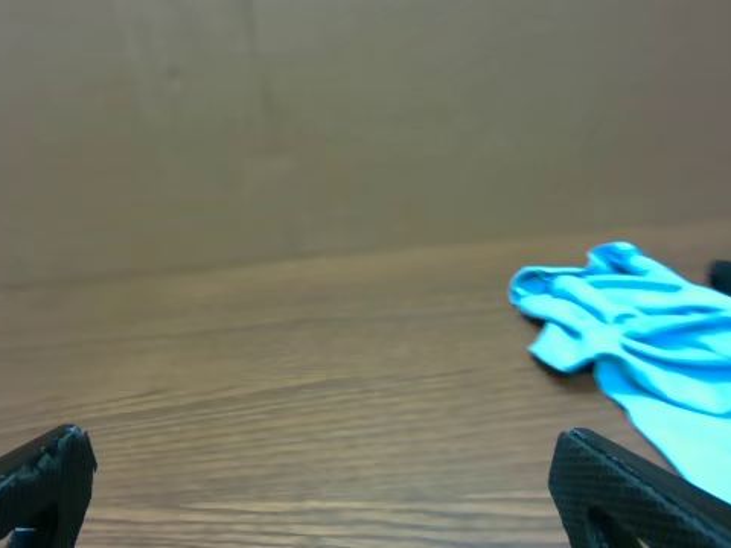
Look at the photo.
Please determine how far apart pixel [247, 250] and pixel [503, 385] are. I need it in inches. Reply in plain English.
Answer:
Around 15.0 inches, point to point.
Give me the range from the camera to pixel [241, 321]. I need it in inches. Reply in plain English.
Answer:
Maybe 20.1 inches.
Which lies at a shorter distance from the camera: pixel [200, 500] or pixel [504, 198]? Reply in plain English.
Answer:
Should be pixel [200, 500].
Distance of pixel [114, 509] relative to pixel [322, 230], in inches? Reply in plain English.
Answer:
Approximately 15.4 inches.
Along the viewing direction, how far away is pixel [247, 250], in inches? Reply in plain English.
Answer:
It's 25.0 inches away.
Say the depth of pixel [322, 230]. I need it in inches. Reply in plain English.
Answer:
About 24.5 inches.
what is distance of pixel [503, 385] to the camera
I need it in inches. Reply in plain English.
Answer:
Somewhere near 15.0 inches.
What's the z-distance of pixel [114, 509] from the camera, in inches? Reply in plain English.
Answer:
Its depth is about 12.2 inches.
